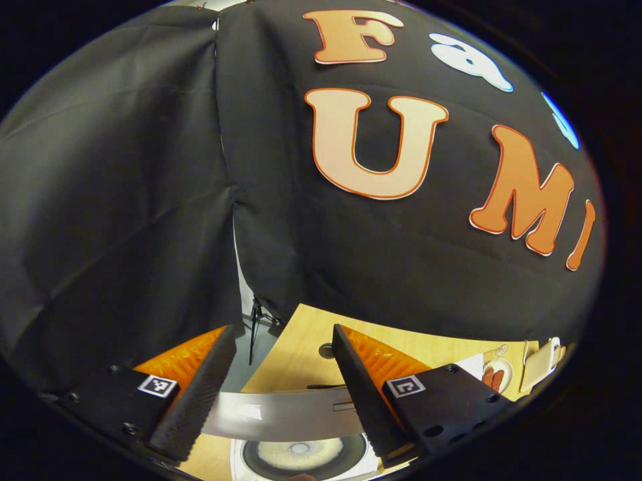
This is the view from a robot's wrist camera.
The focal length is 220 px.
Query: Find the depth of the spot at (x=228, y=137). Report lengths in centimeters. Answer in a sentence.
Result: The spot at (x=228, y=137) lies at roughly 58.7 cm from the camera.
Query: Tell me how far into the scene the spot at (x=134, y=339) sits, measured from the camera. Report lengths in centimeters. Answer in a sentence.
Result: Along the camera's viewing axis, the spot at (x=134, y=339) is 37.6 cm out.
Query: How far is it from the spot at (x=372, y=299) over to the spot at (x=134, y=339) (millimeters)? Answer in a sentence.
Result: The vector from the spot at (x=372, y=299) to the spot at (x=134, y=339) has a length of 786 mm.
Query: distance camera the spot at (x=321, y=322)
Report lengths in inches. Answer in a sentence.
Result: The camera is separated from the spot at (x=321, y=322) by 24.1 in.
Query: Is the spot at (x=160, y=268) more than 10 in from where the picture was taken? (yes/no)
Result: yes
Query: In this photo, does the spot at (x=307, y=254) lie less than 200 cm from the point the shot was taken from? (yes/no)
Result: yes
